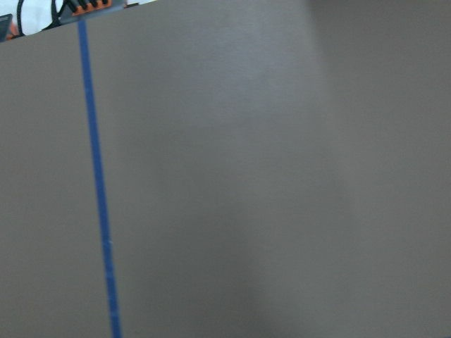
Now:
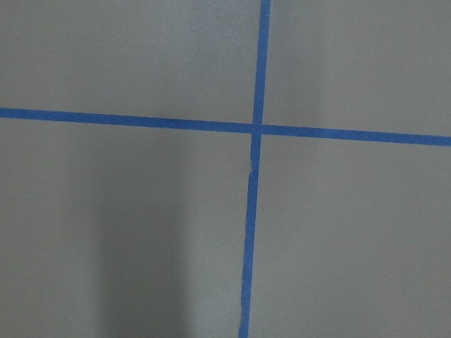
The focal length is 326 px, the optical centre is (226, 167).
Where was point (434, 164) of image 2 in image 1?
out of view
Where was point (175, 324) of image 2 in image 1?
out of view
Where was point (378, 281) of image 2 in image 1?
out of view
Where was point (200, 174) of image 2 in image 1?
out of view
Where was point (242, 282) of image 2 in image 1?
out of view
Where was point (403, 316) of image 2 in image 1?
out of view
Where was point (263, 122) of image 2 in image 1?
out of view
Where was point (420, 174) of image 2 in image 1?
out of view
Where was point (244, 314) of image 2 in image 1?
out of view
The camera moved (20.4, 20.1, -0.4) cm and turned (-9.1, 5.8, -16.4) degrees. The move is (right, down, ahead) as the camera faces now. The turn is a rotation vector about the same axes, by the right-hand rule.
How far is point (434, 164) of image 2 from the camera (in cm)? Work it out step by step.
In image 1: out of view, so can't triangulate
Depth by eye ≈ 34.1 cm
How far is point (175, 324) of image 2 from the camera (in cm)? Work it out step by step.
In image 1: out of view, so can't triangulate
Depth by eye ≈ 33.7 cm
